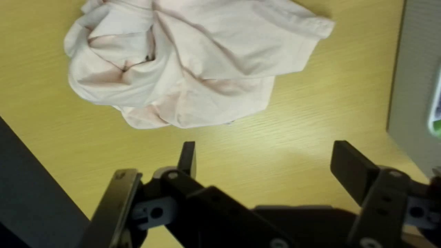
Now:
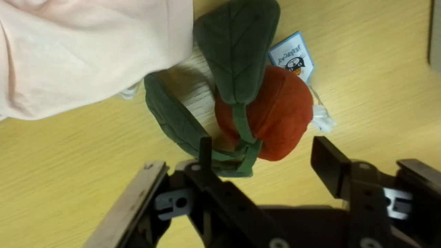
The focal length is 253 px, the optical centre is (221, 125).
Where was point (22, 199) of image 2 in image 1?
[152, 168]
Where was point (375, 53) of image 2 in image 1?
[358, 123]
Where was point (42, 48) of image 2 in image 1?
[202, 98]
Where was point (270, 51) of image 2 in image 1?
hidden
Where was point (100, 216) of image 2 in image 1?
hidden
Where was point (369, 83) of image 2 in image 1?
[354, 137]
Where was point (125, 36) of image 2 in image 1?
[240, 98]
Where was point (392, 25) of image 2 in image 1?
[368, 111]
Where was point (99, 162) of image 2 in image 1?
[201, 155]
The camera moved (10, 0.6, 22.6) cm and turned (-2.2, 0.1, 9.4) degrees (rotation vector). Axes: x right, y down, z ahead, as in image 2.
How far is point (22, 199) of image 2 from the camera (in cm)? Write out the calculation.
In image 1: (152, 168)
Lens distortion: small
With the camera's turn undone = (152, 168) rotated by (2.2, -0.1, -9.4) degrees = (159, 169)
Parallax in x = 159 - 22 = 137 px
Pixels from centre = 159 - 221 = -62 px
Depth = (focal length * move right - pixels from centre * move ahead) / parallax = (253 * 10 - (-62) * 22.6) / 137 = (2530 - (-1401.2)) / 137 = 3931.2 / 137 = 28.7 cm
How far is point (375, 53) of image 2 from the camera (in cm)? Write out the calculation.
In image 1: (358, 123)
Lens distortion: small
With the camera's turn undone = (358, 123) rotated by (2.2, -0.1, -9.4) degrees = (355, 91)
Parallax in y = 91 - 53 = 38 px
Pixels from centre = 91 - 125 = -34 px
Depth = (focal length * move down - pixels from centre * move ahead) / parallax = (253 * 0.6 - (-34) * 22.6) / 38 = (151.8 - (-768.4)) / 38 = 920.2 / 38 = 24.2 cm
